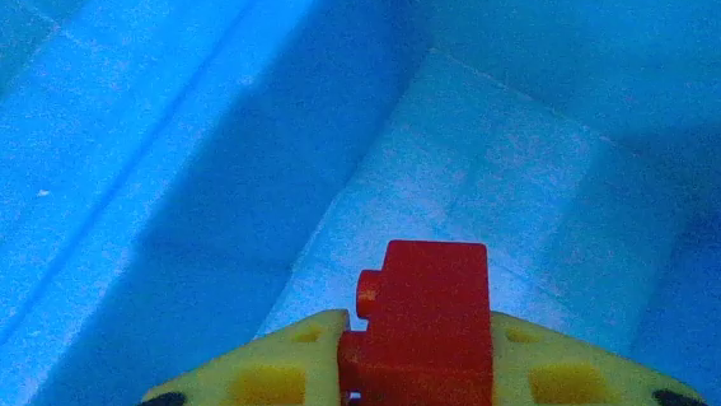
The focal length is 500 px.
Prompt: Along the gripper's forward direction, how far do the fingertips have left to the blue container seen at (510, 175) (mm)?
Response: 109 mm

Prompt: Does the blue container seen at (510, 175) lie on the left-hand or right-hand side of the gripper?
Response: right

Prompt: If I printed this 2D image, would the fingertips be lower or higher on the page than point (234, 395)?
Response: higher

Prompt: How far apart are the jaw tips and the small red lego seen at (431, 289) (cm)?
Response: 1.7 cm

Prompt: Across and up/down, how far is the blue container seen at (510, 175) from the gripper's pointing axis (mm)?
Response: 39 mm right, 24 mm down

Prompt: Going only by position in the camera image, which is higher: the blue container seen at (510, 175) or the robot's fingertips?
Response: the blue container seen at (510, 175)

